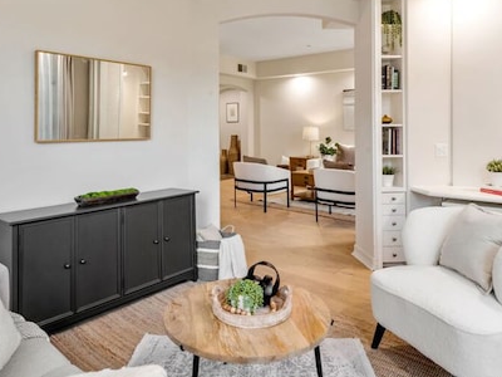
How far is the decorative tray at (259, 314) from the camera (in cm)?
181.2
